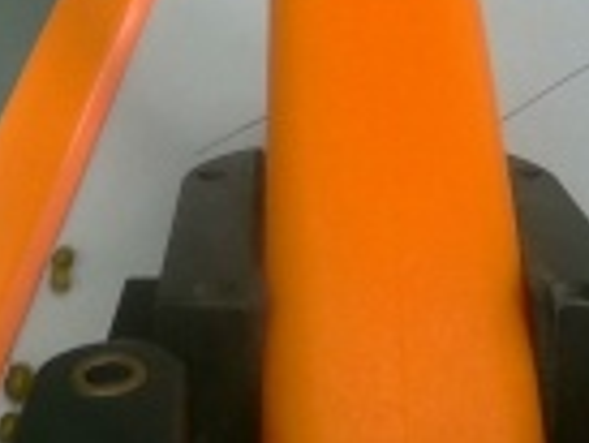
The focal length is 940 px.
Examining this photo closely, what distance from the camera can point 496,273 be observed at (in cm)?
8.4

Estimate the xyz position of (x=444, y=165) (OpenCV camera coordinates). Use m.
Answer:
(0.014, -0.005, 0.089)

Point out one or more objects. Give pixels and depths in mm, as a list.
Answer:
- brush handle [393,260]: 84 mm

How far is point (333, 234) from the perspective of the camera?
8.5 cm

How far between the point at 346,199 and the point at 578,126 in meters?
0.110

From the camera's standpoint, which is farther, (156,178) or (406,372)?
(156,178)

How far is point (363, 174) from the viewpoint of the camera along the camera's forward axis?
8.9 centimetres

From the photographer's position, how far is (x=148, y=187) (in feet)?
0.565

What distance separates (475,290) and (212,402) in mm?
25

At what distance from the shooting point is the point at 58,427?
66 mm

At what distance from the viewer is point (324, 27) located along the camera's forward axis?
0.099m

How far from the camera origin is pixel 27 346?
156 millimetres

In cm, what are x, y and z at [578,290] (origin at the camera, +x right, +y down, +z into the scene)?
(2.4, 0.6, 8.0)

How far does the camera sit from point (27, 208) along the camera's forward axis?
0.541 ft
